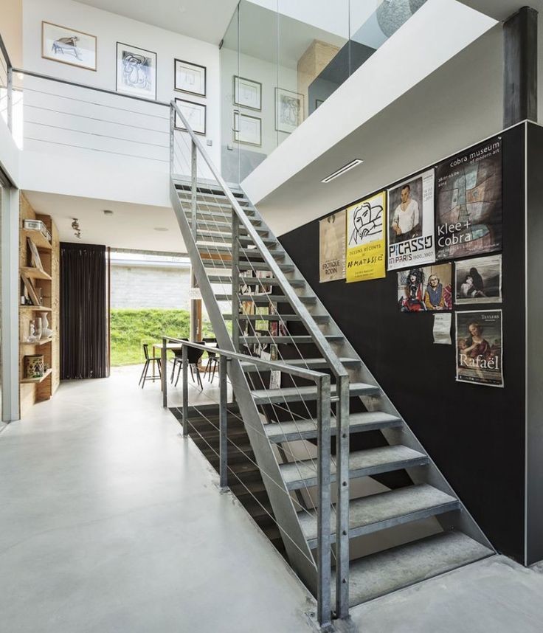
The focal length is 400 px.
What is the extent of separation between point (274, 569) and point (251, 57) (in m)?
5.80

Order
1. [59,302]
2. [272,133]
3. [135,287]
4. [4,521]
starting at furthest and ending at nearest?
1. [135,287]
2. [59,302]
3. [272,133]
4. [4,521]

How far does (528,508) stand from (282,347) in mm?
2681

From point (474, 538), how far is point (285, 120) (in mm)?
4400

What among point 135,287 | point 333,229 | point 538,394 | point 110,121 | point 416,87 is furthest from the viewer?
point 135,287

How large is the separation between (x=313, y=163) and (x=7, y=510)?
3.67 m

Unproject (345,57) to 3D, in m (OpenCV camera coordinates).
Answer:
(0.65, -2.28, 3.53)

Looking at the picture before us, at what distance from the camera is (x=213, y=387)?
6.79m

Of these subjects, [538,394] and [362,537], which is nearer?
[538,394]

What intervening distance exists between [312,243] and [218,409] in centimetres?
237

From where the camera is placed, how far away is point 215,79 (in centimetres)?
701

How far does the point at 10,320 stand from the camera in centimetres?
429

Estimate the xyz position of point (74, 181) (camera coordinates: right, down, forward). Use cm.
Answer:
(-236, -163, 480)

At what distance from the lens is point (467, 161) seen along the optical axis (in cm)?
212

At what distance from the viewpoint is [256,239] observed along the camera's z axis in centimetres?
242

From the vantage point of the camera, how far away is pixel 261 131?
5.21m

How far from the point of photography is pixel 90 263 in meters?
7.99

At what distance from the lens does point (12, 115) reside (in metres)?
4.35

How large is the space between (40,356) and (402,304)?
438cm

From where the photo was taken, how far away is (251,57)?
5.33m

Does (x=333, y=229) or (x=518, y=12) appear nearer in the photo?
(x=518, y=12)

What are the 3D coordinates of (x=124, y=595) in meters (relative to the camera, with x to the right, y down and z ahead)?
(-0.59, 1.13, 1.61)

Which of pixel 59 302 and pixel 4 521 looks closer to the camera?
pixel 4 521
